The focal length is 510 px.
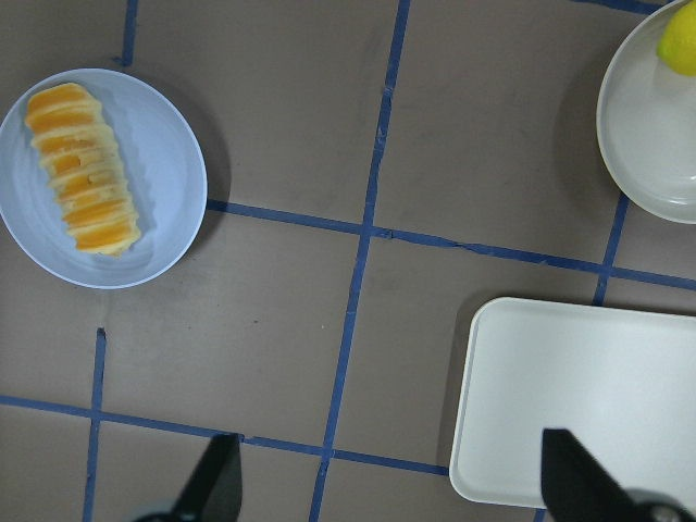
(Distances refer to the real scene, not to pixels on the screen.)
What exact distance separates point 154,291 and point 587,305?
1.414 feet

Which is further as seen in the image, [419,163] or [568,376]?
[568,376]

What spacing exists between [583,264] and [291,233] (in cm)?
28.6

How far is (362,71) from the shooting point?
0.47 meters

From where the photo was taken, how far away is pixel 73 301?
0.51 metres

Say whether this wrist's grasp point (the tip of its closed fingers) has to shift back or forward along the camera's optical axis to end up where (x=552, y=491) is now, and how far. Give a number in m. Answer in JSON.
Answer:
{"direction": "back", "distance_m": 0.022}

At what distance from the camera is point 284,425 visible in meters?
0.53

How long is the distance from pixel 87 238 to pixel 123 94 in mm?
137

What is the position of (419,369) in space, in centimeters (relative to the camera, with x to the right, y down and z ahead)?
(7.0, 11.0, 51.5)

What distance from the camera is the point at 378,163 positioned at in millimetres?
480

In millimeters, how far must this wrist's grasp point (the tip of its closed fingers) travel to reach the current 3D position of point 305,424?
389

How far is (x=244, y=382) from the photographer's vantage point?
0.52m

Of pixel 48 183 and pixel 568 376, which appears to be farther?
pixel 568 376

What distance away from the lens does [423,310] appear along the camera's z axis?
19.84 inches

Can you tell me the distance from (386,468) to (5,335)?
419mm

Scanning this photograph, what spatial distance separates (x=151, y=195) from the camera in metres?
0.49

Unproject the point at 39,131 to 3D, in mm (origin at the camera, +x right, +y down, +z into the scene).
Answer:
(-271, -113, 439)

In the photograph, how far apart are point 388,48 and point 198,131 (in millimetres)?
194

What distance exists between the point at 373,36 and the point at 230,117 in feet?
0.50

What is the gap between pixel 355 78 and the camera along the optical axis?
0.47 meters

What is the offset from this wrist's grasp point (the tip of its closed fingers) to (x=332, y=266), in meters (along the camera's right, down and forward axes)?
(-0.030, -0.052, 0.338)

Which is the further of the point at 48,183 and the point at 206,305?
the point at 206,305

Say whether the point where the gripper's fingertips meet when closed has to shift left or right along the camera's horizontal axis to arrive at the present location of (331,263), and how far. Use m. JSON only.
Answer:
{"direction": "left", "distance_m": 0.031}

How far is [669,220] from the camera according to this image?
1.591ft

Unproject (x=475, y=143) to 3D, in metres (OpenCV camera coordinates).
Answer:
(0.118, -0.111, 0.475)
